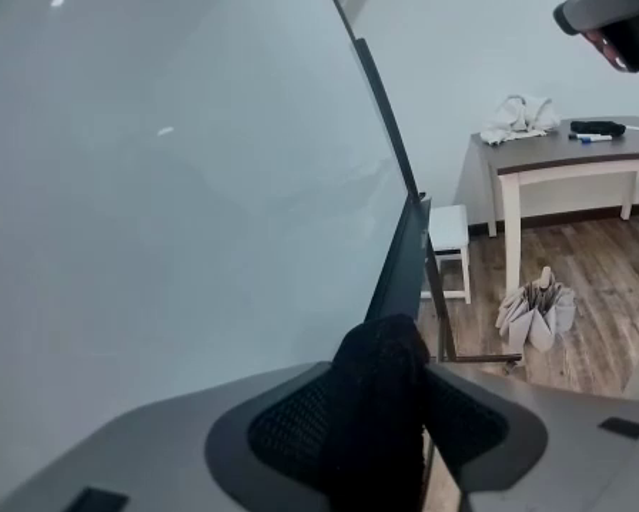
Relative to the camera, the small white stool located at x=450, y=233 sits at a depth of 92.7 centimetres.
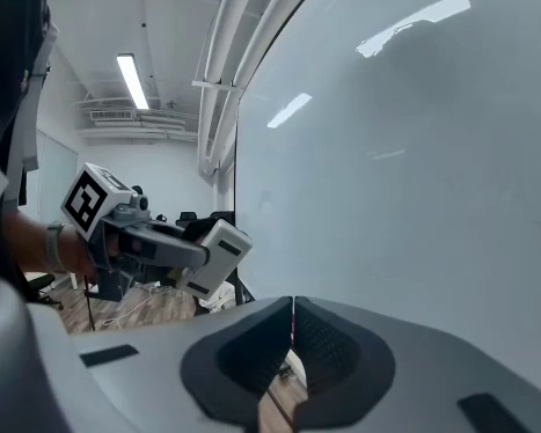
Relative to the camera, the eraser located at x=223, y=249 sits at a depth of 21.7 centimetres.
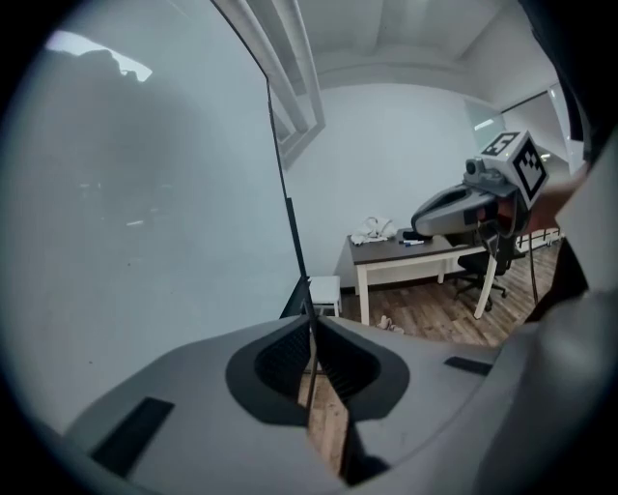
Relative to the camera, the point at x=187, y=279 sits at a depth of 14.0 centimetres.
